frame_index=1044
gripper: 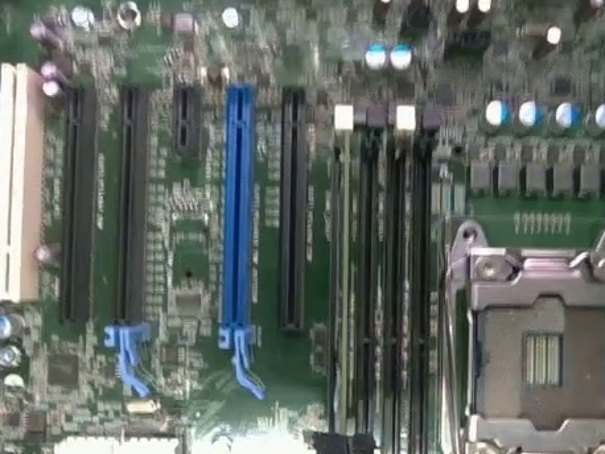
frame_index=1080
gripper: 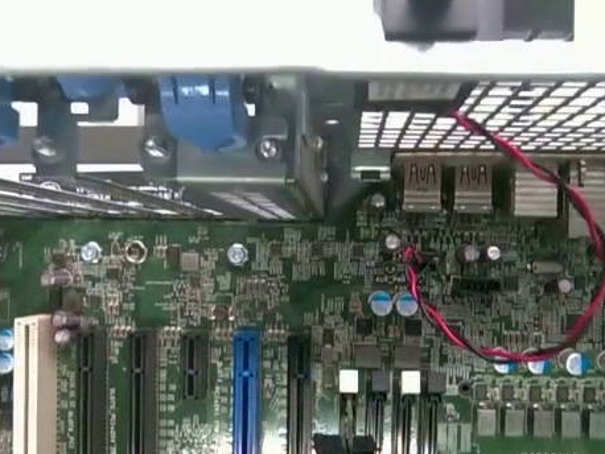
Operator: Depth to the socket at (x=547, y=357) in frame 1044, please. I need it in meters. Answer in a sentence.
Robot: It's roughly 0.189 m from the lens.
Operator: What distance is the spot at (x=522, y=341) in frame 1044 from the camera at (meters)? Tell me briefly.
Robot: 0.190 m.
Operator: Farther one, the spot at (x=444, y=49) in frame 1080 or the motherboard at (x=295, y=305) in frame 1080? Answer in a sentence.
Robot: That would be the motherboard at (x=295, y=305) in frame 1080.
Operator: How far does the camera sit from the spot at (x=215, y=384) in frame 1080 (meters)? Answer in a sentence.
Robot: The depth is 0.201 m.
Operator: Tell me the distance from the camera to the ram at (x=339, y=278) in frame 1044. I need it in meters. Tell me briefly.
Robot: Approximately 0.196 m.
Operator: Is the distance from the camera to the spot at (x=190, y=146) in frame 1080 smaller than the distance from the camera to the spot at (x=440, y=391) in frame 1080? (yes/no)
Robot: Yes.
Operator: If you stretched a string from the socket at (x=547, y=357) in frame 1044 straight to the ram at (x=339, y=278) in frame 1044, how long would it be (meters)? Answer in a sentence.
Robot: They're about 0.083 m apart.
